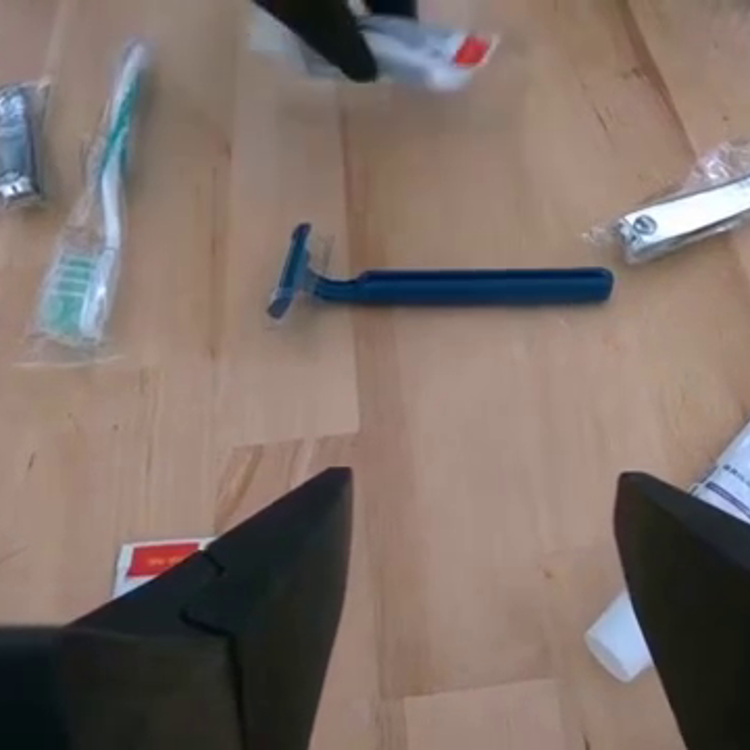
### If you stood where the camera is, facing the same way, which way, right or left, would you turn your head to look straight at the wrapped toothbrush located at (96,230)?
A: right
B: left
B: left

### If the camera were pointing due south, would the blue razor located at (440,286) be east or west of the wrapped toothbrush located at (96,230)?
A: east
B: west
B: west

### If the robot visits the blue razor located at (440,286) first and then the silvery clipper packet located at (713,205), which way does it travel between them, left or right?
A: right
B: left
A: right

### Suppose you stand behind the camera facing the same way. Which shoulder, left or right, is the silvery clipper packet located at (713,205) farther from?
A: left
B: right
A: left

